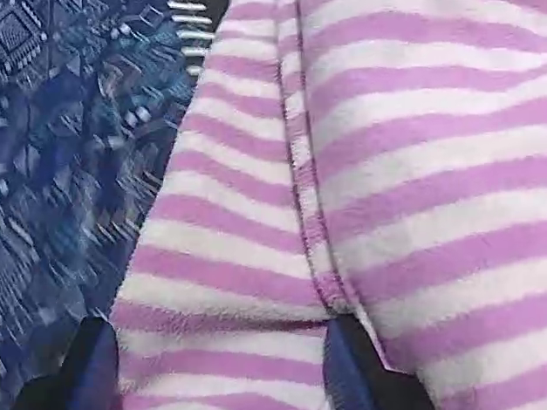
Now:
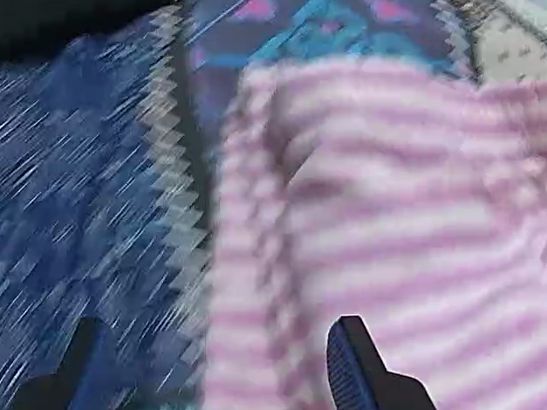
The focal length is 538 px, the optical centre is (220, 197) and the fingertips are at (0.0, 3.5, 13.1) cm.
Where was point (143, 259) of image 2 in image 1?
[164, 128]
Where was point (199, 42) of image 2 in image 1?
out of view
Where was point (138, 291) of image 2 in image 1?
[161, 165]
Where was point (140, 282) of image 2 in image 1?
[162, 155]
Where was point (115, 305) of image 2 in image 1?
[136, 182]
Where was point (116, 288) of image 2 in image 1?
[135, 164]
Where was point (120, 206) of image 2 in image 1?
[135, 69]
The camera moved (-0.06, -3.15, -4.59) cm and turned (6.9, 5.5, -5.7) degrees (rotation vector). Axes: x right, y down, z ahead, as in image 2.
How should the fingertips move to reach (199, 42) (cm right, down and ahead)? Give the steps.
In image 1: out of view, so can't triangulate
Estimated depth ~ 28.4 cm
Right of the camera ~ -1.1 cm
Down from the camera ~ -8.5 cm
Offset = (right, down, depth) - fingertips = (-1.1, -8.5, 28.4) - (0.0, 3.5, 13.1) = (-1.1, -12.0, 15.3) cm
If I closed now, would that point be between the fingertips? no
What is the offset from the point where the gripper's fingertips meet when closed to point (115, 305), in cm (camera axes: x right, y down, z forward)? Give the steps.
In image 1: (136, 182)
Lens distortion: small
With the camera's turn undone = (136, 182) rotated by (-6.9, -5.5, 5.7) degrees = (81, 236)
Disparity in y = 236 - 305 = -69 px
Pixels from centre = 236 - 197 = 39 px
Depth = (focal length * move down - pixels from centre * move ahead) / disparity = (538 * (-3.15) - 39 * (-4.59)) / (-69) = (-1694.7 - (-179.01)) / (-69) = -1515.69 / (-69) = 22.0 cm
Right of the camera ~ -4.4 cm
Down from the camera ~ 4.5 cm
Offset = (right, down, depth) - fingertips = (-4.4, 4.5, 22.0) - (0.0, 3.5, 13.1) = (-4.4, 1.0, 8.9) cm
If I closed now, would that point be between the fingertips? no
